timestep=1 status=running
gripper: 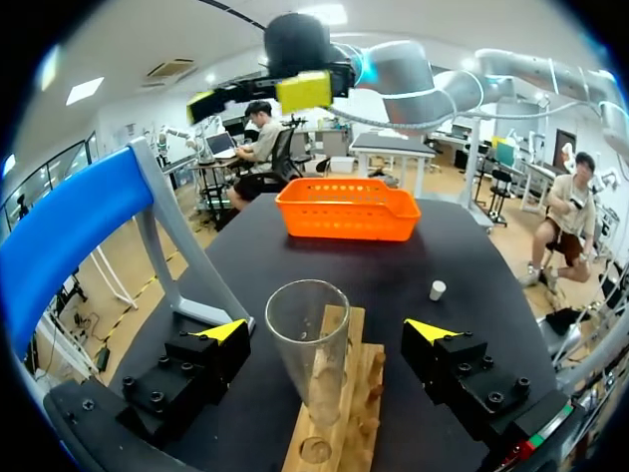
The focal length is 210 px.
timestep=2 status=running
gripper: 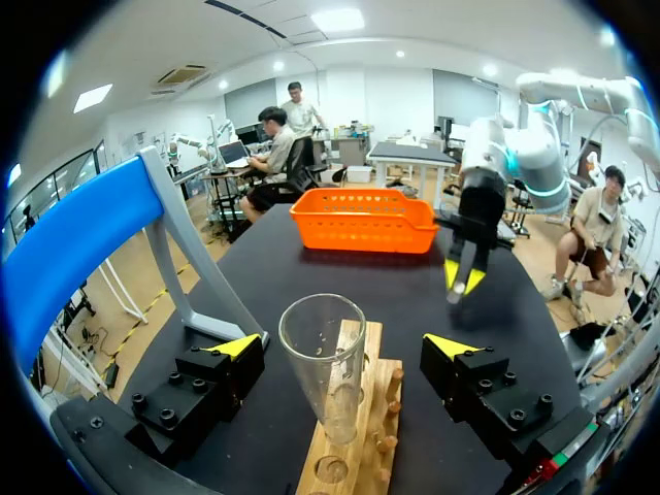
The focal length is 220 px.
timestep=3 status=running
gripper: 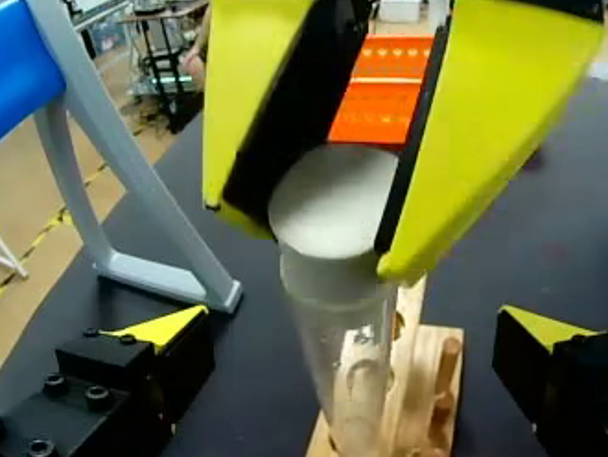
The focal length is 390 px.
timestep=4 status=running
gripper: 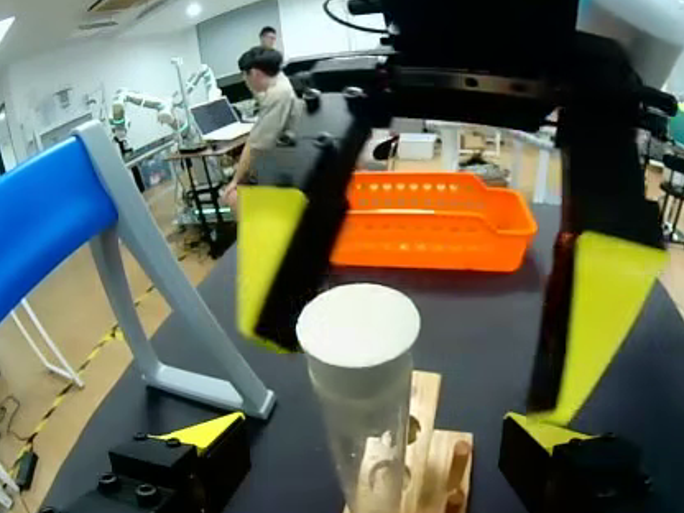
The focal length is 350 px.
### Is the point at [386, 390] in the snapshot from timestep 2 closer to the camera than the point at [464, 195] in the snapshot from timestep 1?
Yes.

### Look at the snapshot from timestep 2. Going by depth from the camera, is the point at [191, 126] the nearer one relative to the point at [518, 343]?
No.

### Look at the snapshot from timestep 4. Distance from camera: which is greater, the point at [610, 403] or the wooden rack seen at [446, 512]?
The point at [610, 403].

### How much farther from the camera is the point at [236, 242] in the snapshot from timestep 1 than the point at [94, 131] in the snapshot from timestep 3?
25.4 cm.

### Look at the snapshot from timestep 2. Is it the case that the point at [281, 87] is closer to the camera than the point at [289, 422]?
No.

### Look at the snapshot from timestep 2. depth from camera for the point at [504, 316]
27.4 cm.

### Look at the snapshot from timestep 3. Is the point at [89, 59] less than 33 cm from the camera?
Yes.

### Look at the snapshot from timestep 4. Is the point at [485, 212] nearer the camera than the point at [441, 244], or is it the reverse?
The point at [441, 244].

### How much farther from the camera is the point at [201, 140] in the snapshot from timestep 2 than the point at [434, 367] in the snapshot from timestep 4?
160.7 cm.

